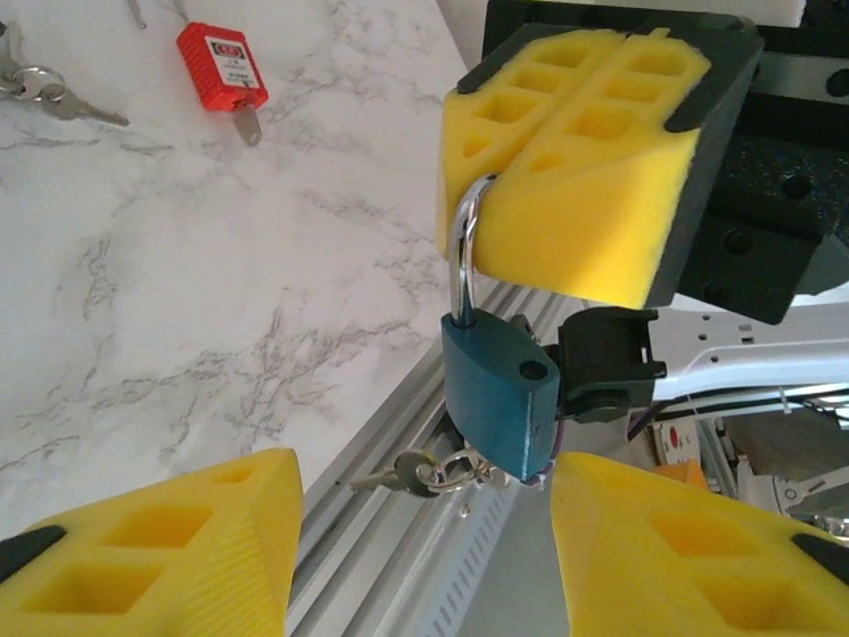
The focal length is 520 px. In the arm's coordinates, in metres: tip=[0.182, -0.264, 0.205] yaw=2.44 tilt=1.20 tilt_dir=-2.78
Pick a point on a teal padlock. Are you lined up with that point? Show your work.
Teal padlock: at (496, 404)
Where the gripper would land if lowered vertically: (50, 515)
Gap right in the image ≈ -0.001 m
Gap up in the image ≈ 0.011 m
Image right, in the arm's axes = (cos(yaw), sin(yaw)) = (cos(2.44), sin(2.44)) = (-0.764, 0.645)
Image up, in the arm's axes = (-sin(yaw), cos(yaw)) = (-0.645, -0.764)
Move = gap right × image right + gap up × image up = -0.001 × (-0.764, 0.645) + 0.011 × (-0.645, -0.764) = (-0.006, -0.009) m
New position = tip + move = (0.182, -0.264) + (-0.006, -0.009) = (0.176, -0.273) m
Distance to move = √((-0.006)² + (-0.009)²) = 0.011 m
Lined up (within 0.02 m)? 0.011 < 0.02, so yes
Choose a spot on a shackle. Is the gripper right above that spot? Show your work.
Shackle: at (463, 251)
Where the gripper would land if lowered vertically: (50, 515)
Gap right in the image ≈ -0.014 m (measured in the arm's xy plane; from this camera angle, the point appears right of the landing spot)
Gap up in the image ≈ 0.034 m
Image right, in the arm's axes = (cos(yaw), sin(yaw)) = (cos(2.44), sin(2.44)) = (-0.764, 0.645)
Image up, in the arm's axes = (-sin(yaw), cos(yaw)) = (-0.645, -0.764)
Move = gap right × image right + gap up × image up = -0.014 × (-0.764, 0.645) + 0.034 × (-0.645, -0.764) = (-0.011, -0.035) m
New position = tip + move = (0.182, -0.264) + (-0.011, -0.035) = (0.171, -0.299) m
Distance to move = √((-0.011)² + (-0.035)²) = 0.037 m
Lined up (within 0.02 m)? 0.037 ≥ 0.02, so no
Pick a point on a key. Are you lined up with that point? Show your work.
Key: at (385, 474)
Where the gripper would land if lowered vertically: (50, 515)
Gap right in the image ≈ 0.185 m
Gap up in the image ≈ 0.038 m
Image right, in the arm's axes = (cos(yaw), sin(yaw)) = (cos(2.44), sin(2.44)) = (-0.764, 0.645)
Image up, in the arm's axes = (-sin(yaw), cos(yaw)) = (-0.645, -0.764)
Move = gap right × image right + gap up × image up = 0.185 × (-0.764, 0.645) + 0.038 × (-0.645, -0.764) = (-0.166, 0.090) m
New position = tip + move = (0.182, -0.264) + (-0.166, 0.090) = (0.016, -0.174) m
Distance to move = √((-0.166)² + 0.090²) = 0.189 m
Lined up (within 0.02 m)? 0.189 ≥ 0.02, so no
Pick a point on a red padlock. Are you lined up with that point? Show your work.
Red padlock: at (220, 65)
Where the gripper would land if lowered vertically: (50, 515)
Gap right in the image ≈ 0.010 m
Gap up in the image ≈ 0.250 m
Image right, in the arm's axes = (cos(yaw), sin(yaw)) = (cos(2.44), sin(2.44)) = (-0.764, 0.645)
Image up, in the arm's axes = (-sin(yaw), cos(yaw)) = (-0.645, -0.764)
Move = gap right × image right + gap up × image up = 0.010 × (-0.764, 0.645) + 0.250 × (-0.645, -0.764) = (-0.169, -0.185) m
New position = tip + move = (0.182, -0.264) + (-0.169, -0.185) = (0.013, -0.449) m
Distance to move = √((-0.169)² + (-0.185)²) = 0.251 m
Lined up (within 0.02 m)? 0.251 ≥ 0.02, so no
